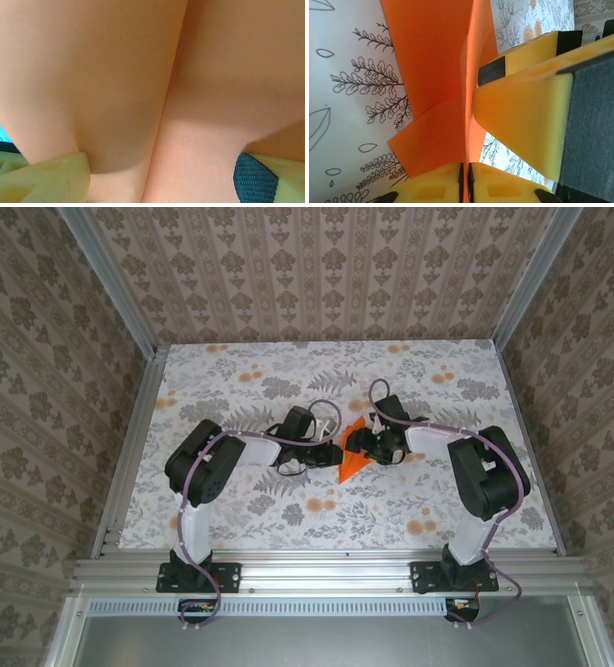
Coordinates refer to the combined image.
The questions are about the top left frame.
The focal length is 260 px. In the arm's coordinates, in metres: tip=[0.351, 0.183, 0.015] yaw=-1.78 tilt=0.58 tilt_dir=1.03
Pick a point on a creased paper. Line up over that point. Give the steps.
Creased paper: at (118, 4)
Spot straight below the gripper: (172, 160)
Gap right in the image ≈ -0.008 m
Gap up in the image ≈ 0.057 m
Image right, in the arm's axes = (cos(yaw), sin(yaw)) = (cos(-1.78), sin(-1.78)) = (-0.208, -0.978)
Image up, in the arm's axes = (-sin(yaw), cos(yaw)) = (0.978, -0.208)
Move = gap right × image right + gap up × image up = -0.008 × (-0.208, -0.978) + 0.057 × (0.978, -0.208) = (0.057, -0.004) m
New position = tip + move = (0.351, 0.183) + (0.057, -0.004) = (0.408, 0.179) m
Length of the move = √(0.057² + (-0.004)²) = 0.057 m
Lined up to begin with (within 0.02 m)? 0.057 ≥ 0.02, so no
